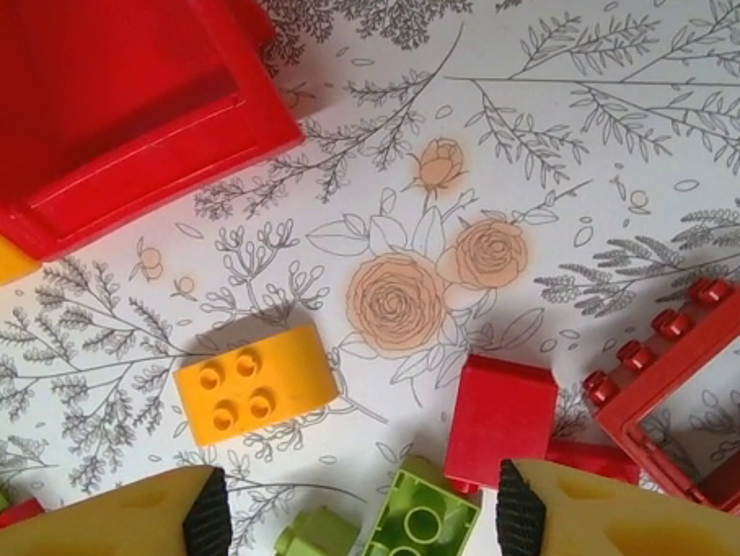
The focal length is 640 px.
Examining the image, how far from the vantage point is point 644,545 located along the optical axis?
0.073 meters

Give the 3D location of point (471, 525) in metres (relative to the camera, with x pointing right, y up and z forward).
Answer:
(0.035, -0.085, 0.223)

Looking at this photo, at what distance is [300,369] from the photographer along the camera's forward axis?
0.795ft

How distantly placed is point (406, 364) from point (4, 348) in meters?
0.186

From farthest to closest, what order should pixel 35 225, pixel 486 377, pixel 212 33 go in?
pixel 35 225
pixel 486 377
pixel 212 33

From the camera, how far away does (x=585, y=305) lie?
9.29 inches

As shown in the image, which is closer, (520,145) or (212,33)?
(212,33)

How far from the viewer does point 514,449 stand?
21.3cm

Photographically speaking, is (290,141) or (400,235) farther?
(400,235)

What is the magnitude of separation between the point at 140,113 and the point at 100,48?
3.7 centimetres

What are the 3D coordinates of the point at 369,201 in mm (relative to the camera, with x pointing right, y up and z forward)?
(0, 30, 252)

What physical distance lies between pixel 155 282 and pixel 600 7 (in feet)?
0.685

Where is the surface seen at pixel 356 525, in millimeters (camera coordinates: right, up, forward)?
(-6, -98, 255)

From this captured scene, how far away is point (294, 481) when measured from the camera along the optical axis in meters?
0.261

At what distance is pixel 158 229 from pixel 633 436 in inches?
7.85

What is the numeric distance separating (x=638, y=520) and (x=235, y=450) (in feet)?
0.710

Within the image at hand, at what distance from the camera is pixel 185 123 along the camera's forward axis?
0.219 metres

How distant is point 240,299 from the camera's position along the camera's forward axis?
264 millimetres

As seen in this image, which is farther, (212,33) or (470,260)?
(470,260)

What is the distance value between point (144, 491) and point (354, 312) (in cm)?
17.5

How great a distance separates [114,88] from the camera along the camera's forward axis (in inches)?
10.66

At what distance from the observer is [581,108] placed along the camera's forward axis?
0.770 feet

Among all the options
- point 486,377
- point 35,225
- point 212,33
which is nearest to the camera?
point 212,33
